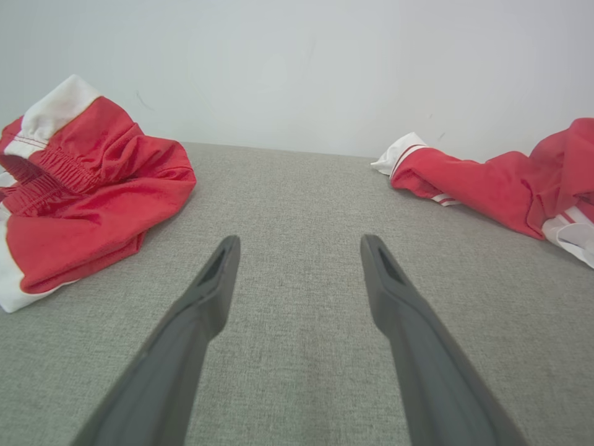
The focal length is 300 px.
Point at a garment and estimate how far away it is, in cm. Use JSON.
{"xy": [96, 180], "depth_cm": 22.8}
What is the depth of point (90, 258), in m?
0.21
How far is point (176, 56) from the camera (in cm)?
52.9
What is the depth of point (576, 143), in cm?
26.0
